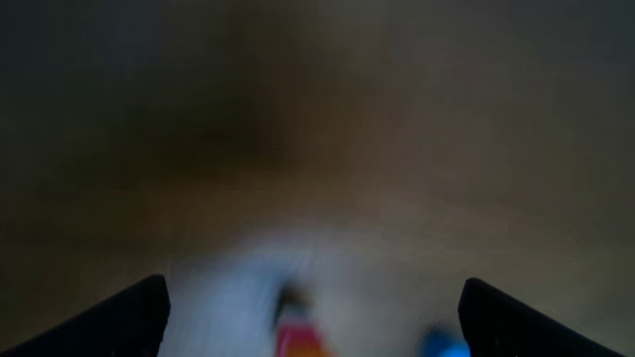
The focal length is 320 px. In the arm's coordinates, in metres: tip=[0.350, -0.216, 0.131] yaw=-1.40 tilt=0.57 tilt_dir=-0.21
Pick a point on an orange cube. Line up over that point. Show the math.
Orange cube: pixel (297, 340)
Going straight down, the gripper lands at: (269, 238)
Gap right in the picture ≈ 0.014 m
Gap up in the picture ≈ -0.054 m
Picture right, in the arm's axes = (cos(yaw), sin(yaw)) = (cos(-1.40), sin(-1.40)) = (0.170, -0.985)
Picture up, in the arm's axes = (-sin(yaw), cos(yaw)) = (0.985, 0.170)
Move = gap right × picture right + gap up × picture up = 0.014 × (0.170, -0.985) + (-0.054) × (0.985, 0.170) = (-0.051, -0.023) m
Goal = tip + move = (0.350, -0.216) + (-0.051, -0.023) = (0.299, -0.239) m
Length of the move = √((-0.051)² + (-0.023)²) = 0.056 m
Lined up before the move (within 0.02 m)? 0.056 ≥ 0.02, so no
